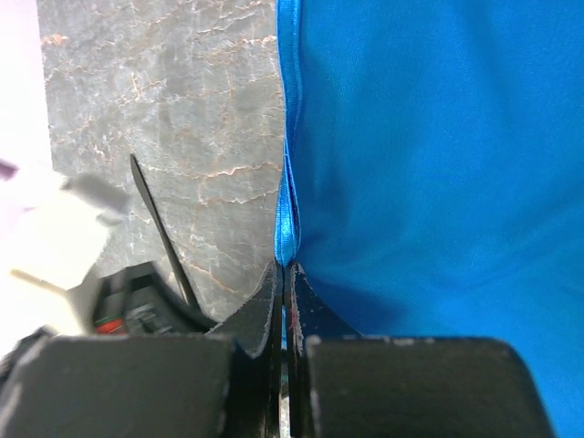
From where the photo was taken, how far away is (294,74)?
0.622 feet

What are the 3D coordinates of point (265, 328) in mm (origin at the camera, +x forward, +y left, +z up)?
(80, 5, -24)

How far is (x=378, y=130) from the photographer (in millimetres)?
172

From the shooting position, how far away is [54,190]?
147 millimetres

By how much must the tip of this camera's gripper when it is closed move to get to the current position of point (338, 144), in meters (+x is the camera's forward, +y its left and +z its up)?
(0.035, -0.026, 0.059)

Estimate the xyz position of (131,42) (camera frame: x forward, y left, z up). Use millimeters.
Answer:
(296, 133, 148)

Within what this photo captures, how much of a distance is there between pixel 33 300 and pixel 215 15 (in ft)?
0.65

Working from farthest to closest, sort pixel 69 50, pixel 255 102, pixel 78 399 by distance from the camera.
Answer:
pixel 69 50, pixel 255 102, pixel 78 399

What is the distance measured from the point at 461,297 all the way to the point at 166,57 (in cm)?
26.0

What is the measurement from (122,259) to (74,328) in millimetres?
280

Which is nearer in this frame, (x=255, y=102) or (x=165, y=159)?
(x=255, y=102)

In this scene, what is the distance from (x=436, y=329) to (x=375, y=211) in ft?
0.23

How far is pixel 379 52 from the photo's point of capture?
16.4cm

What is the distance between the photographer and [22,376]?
1.27 inches

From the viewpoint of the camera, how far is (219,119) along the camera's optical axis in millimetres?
251

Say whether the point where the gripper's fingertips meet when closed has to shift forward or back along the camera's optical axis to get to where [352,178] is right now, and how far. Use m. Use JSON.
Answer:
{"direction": "forward", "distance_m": 0.033}

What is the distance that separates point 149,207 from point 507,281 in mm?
292

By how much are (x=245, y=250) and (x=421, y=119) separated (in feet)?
0.51

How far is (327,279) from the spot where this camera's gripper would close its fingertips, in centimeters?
5.8

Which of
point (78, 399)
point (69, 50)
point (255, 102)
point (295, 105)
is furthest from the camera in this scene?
point (69, 50)

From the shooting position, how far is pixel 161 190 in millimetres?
317

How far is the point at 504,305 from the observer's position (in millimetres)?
162

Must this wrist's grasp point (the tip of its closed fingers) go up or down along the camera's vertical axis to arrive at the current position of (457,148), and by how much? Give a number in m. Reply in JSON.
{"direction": "up", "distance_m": 0.052}

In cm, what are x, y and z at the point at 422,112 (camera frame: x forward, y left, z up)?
(16.0, -5.9, 4.8)

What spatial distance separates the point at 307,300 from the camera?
99mm

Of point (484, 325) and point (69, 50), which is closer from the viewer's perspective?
point (484, 325)

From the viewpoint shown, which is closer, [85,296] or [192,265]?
[85,296]
